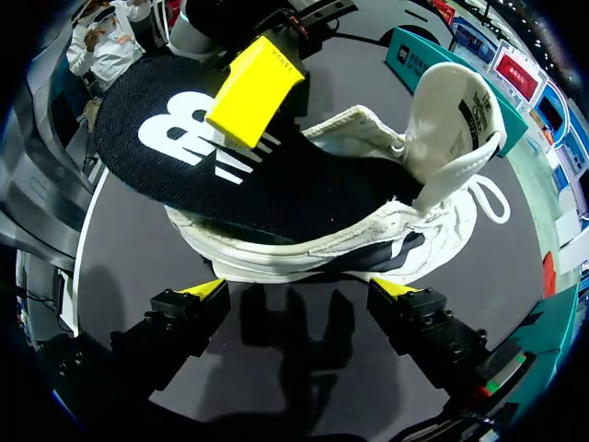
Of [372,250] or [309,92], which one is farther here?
[309,92]

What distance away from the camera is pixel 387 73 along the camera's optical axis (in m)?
0.390

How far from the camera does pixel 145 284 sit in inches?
6.05

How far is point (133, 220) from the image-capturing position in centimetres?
18.6

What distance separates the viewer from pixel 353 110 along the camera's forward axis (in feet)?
0.311

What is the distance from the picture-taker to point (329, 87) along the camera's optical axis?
31.5 centimetres

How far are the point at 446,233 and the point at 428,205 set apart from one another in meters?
0.078

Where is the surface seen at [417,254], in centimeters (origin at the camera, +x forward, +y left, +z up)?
(13.1, -9.3, -3.4)

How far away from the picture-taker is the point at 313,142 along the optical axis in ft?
0.385

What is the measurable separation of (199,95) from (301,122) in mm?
231

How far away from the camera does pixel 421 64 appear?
279mm

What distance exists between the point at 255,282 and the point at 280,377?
0.095 metres

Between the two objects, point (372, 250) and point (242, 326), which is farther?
point (242, 326)

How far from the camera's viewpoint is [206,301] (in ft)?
0.260

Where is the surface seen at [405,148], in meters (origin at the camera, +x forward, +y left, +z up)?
(0.108, -0.069, 0.041)

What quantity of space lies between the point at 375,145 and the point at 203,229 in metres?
0.114

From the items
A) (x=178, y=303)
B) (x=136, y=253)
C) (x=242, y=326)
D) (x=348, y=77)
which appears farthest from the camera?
(x=348, y=77)

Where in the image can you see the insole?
(184, 157)
